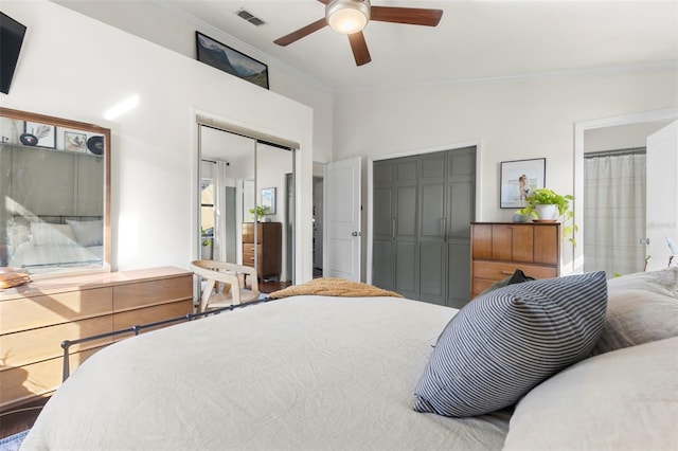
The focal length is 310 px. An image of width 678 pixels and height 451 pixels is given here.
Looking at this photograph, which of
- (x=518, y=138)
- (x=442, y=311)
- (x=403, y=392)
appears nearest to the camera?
(x=403, y=392)

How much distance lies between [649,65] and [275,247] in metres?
4.30

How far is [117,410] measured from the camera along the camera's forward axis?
69cm

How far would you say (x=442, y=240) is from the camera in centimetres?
417

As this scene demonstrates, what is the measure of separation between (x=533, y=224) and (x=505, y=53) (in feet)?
5.91

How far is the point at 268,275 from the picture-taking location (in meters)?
3.94

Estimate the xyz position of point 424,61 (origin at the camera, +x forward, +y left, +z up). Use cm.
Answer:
(371, -101, 193)

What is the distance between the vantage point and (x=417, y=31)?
10.1 feet

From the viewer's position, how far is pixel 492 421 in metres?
0.67

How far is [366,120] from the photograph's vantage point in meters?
4.89

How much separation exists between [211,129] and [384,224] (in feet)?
8.89

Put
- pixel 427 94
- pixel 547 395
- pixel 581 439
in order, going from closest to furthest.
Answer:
pixel 581 439 → pixel 547 395 → pixel 427 94

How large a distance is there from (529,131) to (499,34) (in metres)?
1.18

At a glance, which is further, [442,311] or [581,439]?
[442,311]

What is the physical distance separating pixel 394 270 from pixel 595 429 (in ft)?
14.0

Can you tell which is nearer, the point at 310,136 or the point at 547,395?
the point at 547,395

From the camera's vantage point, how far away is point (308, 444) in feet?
1.95

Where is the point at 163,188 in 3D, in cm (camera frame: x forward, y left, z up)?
(275, 153, 32)

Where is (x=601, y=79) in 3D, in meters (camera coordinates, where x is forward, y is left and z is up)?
(3.25, -2.71, 1.51)

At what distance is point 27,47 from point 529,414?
3.21 metres

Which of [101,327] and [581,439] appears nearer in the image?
[581,439]

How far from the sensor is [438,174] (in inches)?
166

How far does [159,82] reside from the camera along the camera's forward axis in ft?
8.89
